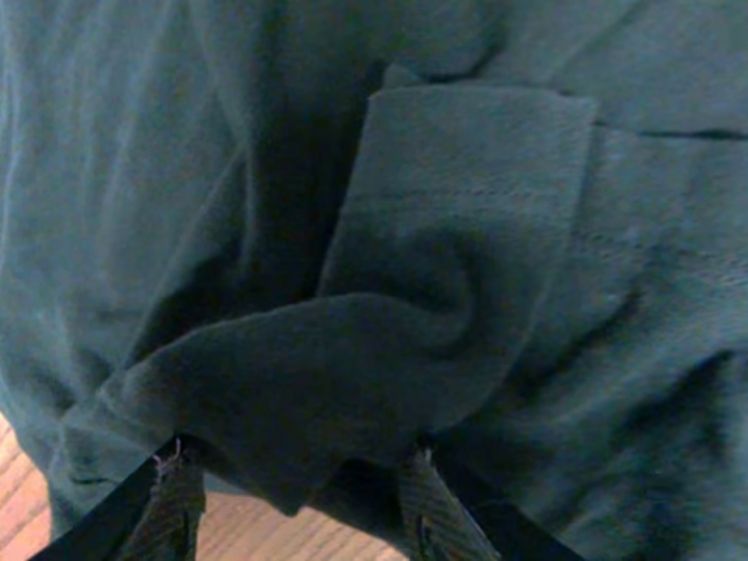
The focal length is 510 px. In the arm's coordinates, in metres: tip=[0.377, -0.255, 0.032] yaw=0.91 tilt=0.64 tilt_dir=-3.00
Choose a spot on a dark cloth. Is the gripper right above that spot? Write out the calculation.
Dark cloth: at (303, 232)
Going straight down, the gripper lands at: (332, 436)
Gap right in the picture ≈ -0.019 m
Gap up in the picture ≈ 0.045 m
Picture right, in the arm's axes = (cos(yaw), sin(yaw)) = (cos(0.91), sin(0.91)) = (0.614, 0.790)
Picture up, in the arm's axes = (-sin(yaw), cos(yaw)) = (-0.790, 0.614)
Move = gap right × picture right + gap up × picture up = -0.019 × (0.614, 0.790) + 0.045 × (-0.790, 0.614) = (-0.047, 0.013) m
Goal = tip + move = (0.377, -0.255) + (-0.047, 0.013) = (0.330, -0.242) m
Distance to move = √((-0.047)² + 0.013²) = 0.049 m
Lined up (within 0.02 m)? 0.049 ≥ 0.02, so no
